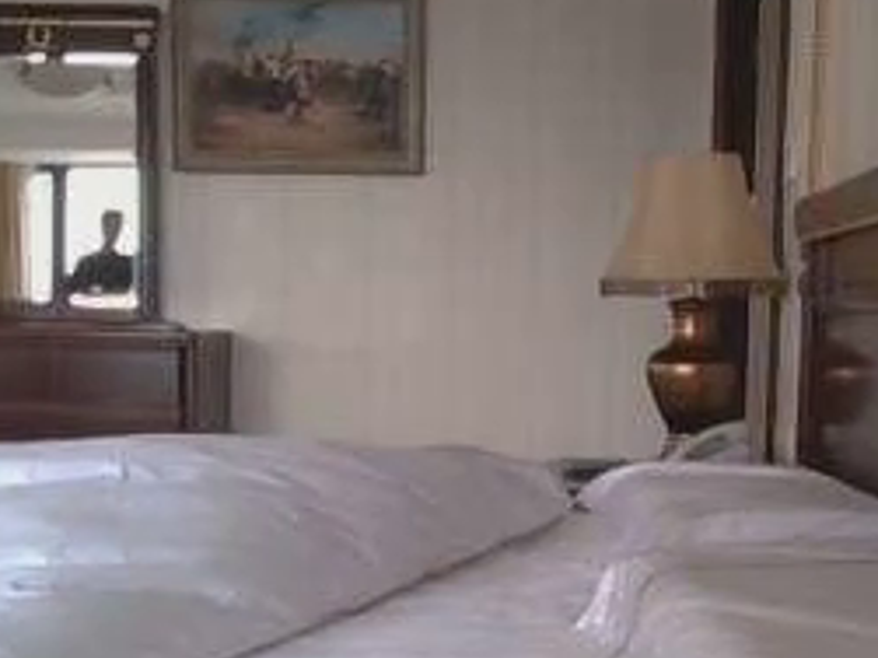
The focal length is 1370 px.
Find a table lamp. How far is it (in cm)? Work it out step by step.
Pixel: (697, 239)
Edges: (647, 170), (741, 385)
Span in the image = √((741 - 647)² + (385 - 170)²) = 235 px
Real span ≈ 54.4 cm
Distance from the camera = focal length · real span / span in the image = 1370 · 54.4 / 235 = 317.1 cm
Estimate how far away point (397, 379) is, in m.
4.52
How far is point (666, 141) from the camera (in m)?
4.47
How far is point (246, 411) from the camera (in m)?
4.52
